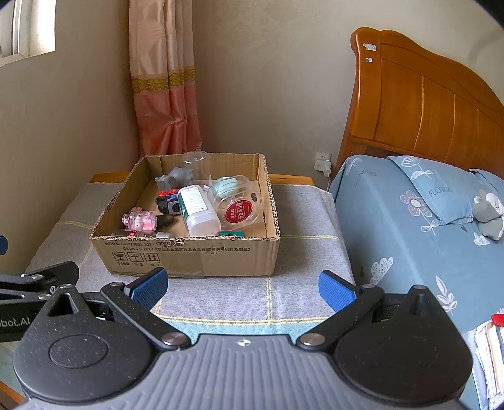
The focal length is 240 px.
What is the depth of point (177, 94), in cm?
71.1
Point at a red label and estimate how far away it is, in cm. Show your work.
Pixel: (238, 211)
Opposite edges: (225, 220), (251, 203)
Size in pixels = √((251 − 225)² + (220 − 203)²) = 31 px
Actual size ≈ 4.5 cm
Distance from the camera = focal length × actual size ÷ size in pixels = 240 × 4.5 ÷ 31 = 34.8 cm
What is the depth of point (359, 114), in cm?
83.4
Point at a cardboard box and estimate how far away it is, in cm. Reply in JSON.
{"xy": [251, 255], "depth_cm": 28.8}
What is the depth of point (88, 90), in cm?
48.1
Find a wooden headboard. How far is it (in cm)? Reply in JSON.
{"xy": [419, 103], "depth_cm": 77.2}
